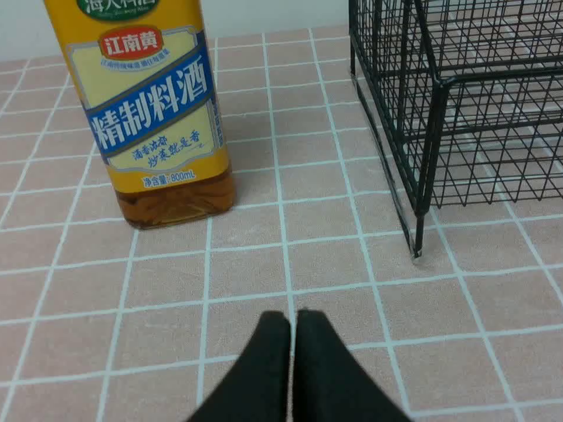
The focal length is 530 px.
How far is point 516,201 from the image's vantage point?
34.9 centimetres

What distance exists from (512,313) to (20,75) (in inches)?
19.24

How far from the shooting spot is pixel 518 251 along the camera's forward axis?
319 millimetres

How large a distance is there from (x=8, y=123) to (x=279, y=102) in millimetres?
236

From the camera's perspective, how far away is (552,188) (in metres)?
0.355

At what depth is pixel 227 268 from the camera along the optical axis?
324mm

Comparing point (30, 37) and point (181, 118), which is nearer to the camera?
point (181, 118)

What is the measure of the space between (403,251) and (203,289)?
123 mm

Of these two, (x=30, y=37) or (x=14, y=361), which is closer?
(x=14, y=361)

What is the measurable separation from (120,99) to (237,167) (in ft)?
0.407

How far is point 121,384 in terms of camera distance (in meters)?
0.270

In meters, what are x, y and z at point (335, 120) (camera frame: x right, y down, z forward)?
(0.045, -0.075, 0.437)

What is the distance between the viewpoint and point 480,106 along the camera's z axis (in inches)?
16.62

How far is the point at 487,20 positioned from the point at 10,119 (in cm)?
46.9

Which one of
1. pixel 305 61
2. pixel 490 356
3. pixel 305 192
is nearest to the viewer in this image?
pixel 490 356

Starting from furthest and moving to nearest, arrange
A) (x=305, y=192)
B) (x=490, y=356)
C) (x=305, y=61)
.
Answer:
(x=305, y=61), (x=305, y=192), (x=490, y=356)

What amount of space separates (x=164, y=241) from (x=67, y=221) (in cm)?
7.5

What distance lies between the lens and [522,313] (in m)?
0.286

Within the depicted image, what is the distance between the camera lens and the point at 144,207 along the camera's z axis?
344 mm

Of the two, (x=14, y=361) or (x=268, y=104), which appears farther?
(x=268, y=104)

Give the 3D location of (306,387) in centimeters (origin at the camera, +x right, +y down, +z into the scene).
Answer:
(0.4, 3.0, 9.0)

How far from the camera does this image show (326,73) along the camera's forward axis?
1.623 feet

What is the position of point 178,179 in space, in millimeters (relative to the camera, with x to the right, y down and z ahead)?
(-65, -20, 335)
